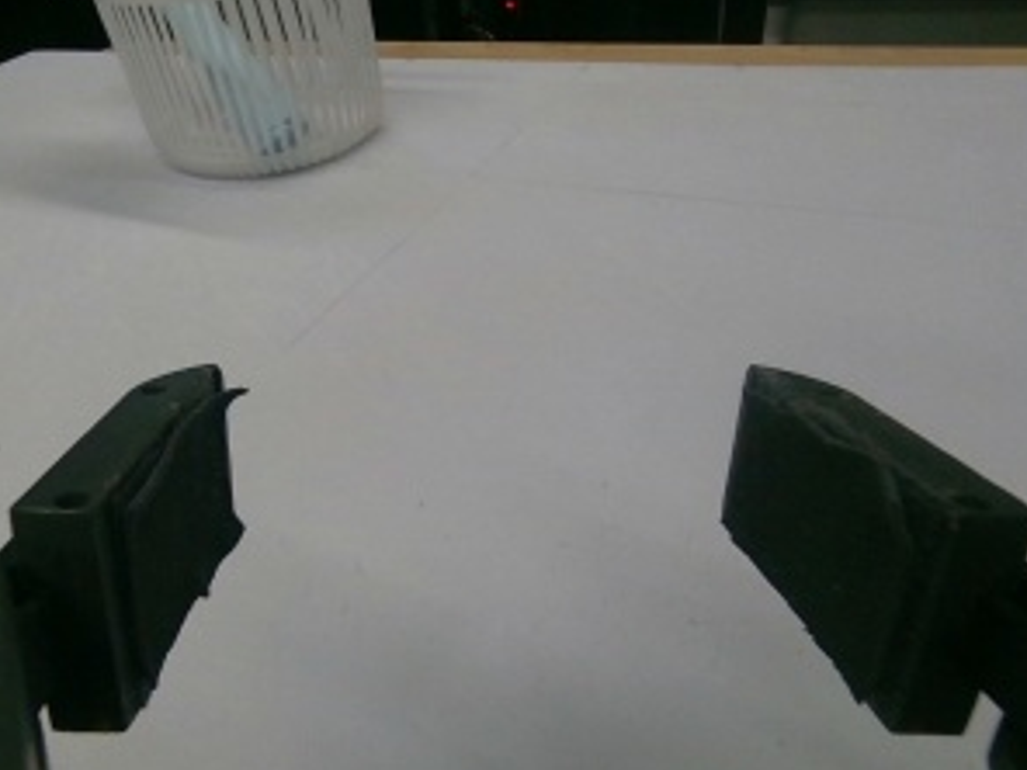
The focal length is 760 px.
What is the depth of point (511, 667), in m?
0.153
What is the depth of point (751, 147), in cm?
31.0
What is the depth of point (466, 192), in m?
0.316
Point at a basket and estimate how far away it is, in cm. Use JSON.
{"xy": [244, 74], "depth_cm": 32.4}
